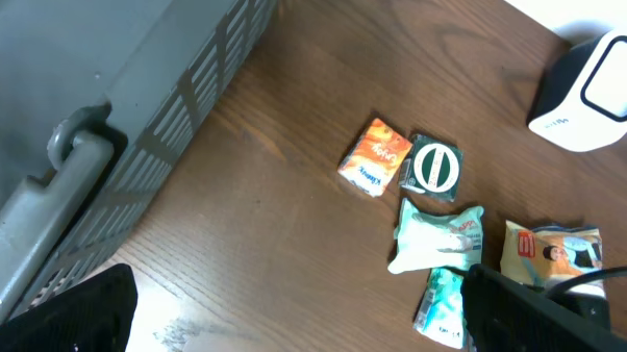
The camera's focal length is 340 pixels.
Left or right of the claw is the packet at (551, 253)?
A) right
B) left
A) right
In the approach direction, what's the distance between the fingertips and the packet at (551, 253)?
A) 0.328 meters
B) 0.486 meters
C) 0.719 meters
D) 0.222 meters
D) 0.222 meters
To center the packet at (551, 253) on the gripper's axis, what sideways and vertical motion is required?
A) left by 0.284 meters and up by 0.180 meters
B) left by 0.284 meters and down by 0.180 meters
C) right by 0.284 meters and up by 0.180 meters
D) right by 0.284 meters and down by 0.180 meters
D) right by 0.284 meters and down by 0.180 meters
